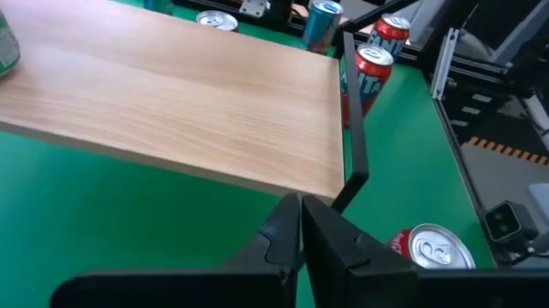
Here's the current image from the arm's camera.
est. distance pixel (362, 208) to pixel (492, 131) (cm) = 233
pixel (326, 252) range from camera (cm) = 7
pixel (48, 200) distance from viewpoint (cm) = 32
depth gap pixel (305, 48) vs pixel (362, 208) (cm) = 12
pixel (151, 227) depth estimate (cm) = 32
